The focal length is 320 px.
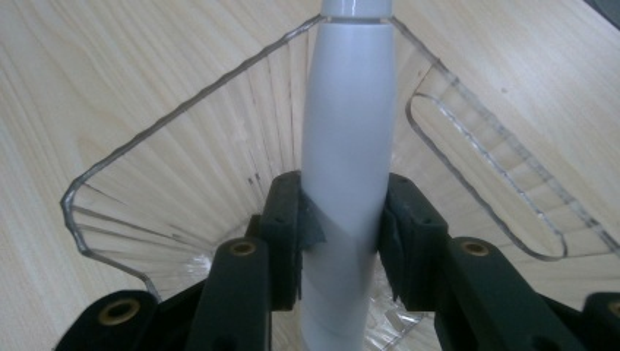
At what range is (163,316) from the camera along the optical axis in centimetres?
6.2

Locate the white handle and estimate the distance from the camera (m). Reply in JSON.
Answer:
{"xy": [348, 146], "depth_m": 0.082}

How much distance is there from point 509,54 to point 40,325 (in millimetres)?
326

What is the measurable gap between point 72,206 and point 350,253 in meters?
0.164

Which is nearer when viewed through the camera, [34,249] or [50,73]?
[34,249]

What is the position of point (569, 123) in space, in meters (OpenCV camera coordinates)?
(0.174, -0.035, 0.210)

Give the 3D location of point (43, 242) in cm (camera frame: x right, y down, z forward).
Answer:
(-14.1, 3.5, 16.7)

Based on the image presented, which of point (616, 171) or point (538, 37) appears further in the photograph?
point (538, 37)

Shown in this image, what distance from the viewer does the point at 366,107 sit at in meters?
0.079

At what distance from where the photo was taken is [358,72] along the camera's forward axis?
0.254 ft

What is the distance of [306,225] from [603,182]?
0.712ft

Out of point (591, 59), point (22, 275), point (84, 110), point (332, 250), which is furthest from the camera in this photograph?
point (591, 59)

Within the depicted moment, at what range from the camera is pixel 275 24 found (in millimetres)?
214

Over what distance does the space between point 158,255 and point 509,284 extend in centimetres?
16.2

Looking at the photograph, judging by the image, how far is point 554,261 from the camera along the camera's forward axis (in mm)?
183

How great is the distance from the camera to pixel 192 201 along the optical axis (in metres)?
0.177

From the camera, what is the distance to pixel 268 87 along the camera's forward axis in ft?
0.665

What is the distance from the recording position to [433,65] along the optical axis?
8.56 inches
